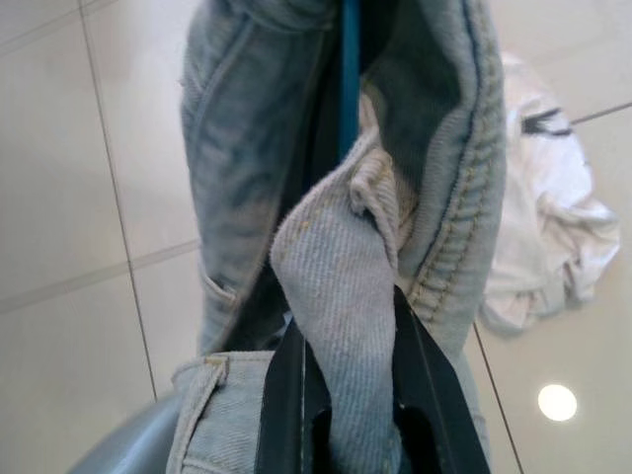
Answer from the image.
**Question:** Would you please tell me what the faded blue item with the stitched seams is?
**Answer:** It is a piece of denim clothing.

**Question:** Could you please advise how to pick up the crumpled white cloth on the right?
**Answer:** Pinch a raised fold of the cloth and lift it gently so that it doesn't snag.

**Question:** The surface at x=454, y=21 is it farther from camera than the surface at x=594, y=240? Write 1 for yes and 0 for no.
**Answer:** 0

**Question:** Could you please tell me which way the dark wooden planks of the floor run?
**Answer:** The floor isn't made of dark wooden planks; it is covered in pale, shiny tiles.

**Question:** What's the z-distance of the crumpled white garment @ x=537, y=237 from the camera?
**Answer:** around 56.6 cm

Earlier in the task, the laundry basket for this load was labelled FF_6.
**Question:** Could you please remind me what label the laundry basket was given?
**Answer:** The laundry basket was labelled FF_6.

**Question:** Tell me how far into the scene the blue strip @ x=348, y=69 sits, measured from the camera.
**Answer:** around 11.0 cm

